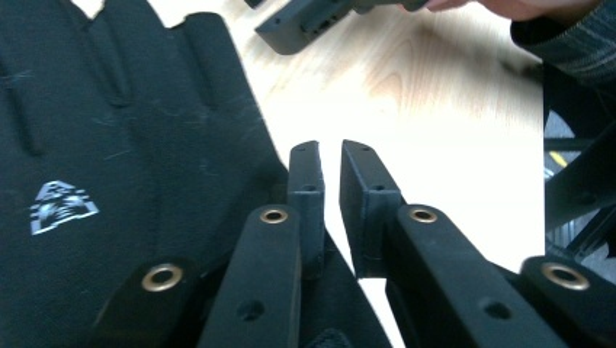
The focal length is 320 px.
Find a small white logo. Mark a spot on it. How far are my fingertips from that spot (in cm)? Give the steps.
Where the fingertips would meet: at (336, 179), depth ~ 11.2 cm
Small white logo: at (64, 205), depth ~ 11.0 cm
Ahead = object depth - fingertip depth = 11.0 - 11.2 = -0.2 cm
Right of the fingertips ~ -9.6 cm
Down from the fingertips ~ 0.9 cm
Distance = sqrt(ahead**2 + right**2 + down**2) = sqrt((-0.2)**2 + (-9.6)**2 + 0.9**2) = 9.6 cm
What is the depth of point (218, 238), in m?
0.127
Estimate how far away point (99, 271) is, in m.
0.102
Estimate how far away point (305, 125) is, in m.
0.164
